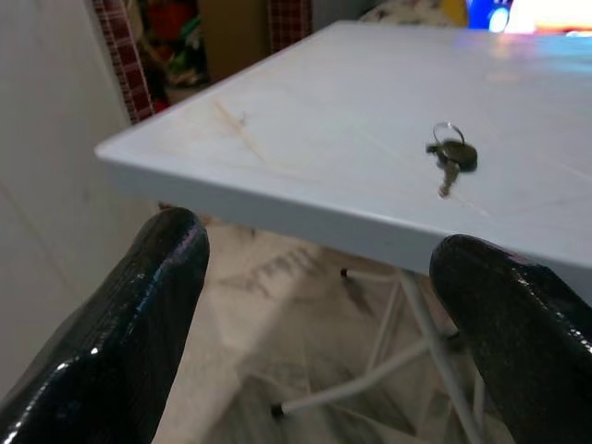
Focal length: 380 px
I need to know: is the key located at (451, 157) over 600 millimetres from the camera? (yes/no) No
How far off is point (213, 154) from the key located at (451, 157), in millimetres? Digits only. 237
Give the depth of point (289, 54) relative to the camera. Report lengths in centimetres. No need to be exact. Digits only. 78
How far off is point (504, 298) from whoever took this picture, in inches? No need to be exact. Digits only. 3
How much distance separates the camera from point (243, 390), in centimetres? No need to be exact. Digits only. 97
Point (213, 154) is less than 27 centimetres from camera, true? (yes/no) No
